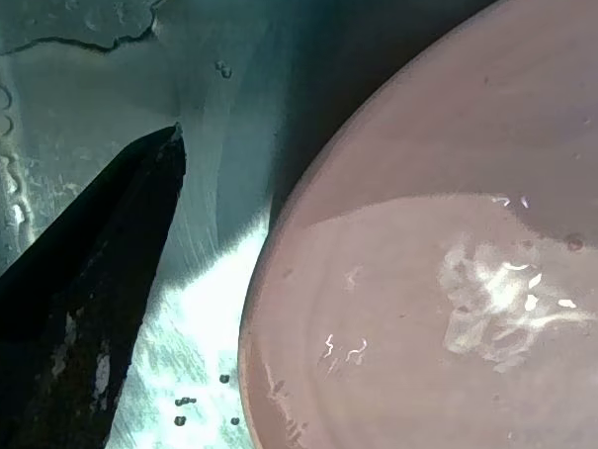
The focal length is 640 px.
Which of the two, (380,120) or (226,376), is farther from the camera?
(226,376)

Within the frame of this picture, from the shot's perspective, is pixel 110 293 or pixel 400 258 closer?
pixel 110 293

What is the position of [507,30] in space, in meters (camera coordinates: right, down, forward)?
(0.032, -0.030, 0.094)

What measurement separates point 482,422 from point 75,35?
0.393 ft

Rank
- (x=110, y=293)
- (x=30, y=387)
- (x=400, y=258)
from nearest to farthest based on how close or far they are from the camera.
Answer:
1. (x=30, y=387)
2. (x=110, y=293)
3. (x=400, y=258)

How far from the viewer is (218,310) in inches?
6.28

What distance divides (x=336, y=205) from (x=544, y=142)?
0.128ft

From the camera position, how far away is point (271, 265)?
0.381 ft

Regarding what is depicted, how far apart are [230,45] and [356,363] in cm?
6.9

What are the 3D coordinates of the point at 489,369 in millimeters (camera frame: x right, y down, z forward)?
(43, 32, 142)

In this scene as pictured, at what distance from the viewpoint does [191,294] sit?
15.7 cm

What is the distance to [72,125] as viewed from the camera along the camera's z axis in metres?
0.132

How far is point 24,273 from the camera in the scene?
87 millimetres

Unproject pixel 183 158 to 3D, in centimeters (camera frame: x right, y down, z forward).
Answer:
(-2.2, -1.3, 12.7)

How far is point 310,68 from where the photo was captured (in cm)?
12.3

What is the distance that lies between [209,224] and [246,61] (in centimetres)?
3.9

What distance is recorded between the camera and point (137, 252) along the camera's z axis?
106mm

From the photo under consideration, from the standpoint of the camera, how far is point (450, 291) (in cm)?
13.0

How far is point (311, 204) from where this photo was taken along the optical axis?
0.112 metres

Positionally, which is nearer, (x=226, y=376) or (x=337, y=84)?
(x=337, y=84)

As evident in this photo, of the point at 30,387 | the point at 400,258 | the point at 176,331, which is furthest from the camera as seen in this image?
the point at 176,331
